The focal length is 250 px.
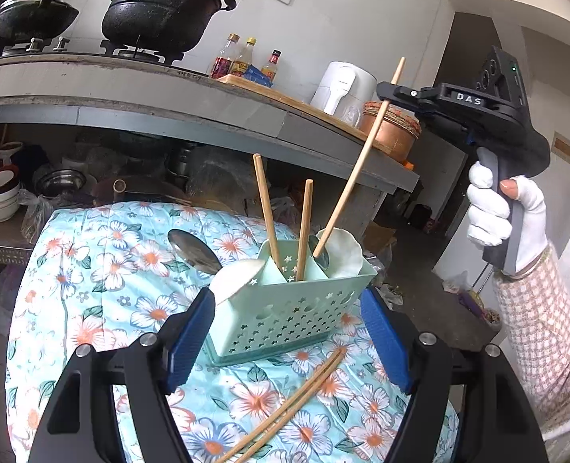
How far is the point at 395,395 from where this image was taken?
0.275m

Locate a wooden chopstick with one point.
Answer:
(363, 151)

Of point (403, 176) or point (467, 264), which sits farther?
point (467, 264)

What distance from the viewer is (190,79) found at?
30.8cm

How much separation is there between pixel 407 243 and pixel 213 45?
316.9 centimetres

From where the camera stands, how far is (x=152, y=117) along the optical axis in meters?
0.328

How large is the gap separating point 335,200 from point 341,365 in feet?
1.949

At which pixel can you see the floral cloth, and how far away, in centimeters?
(100, 278), 25.2 centimeters

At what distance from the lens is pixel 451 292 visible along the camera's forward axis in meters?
2.100

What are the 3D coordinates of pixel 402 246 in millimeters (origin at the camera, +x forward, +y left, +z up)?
(2796, -1459, -190)

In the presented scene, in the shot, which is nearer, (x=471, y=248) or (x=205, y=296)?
(x=205, y=296)

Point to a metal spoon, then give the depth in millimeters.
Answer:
[193,250], 215 millimeters

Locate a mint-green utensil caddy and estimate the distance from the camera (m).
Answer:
(287, 314), 0.245 m

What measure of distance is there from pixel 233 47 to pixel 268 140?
0.592m

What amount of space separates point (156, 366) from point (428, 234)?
509.9 cm

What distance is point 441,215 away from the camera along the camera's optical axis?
442.3cm

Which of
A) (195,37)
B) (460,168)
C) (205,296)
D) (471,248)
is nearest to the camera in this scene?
(205,296)

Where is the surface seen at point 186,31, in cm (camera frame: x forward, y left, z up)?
(36.9, 21.9, 43.5)

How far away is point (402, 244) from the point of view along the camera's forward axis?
2870mm

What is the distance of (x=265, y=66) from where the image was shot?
2.696 feet

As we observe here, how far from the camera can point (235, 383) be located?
229mm
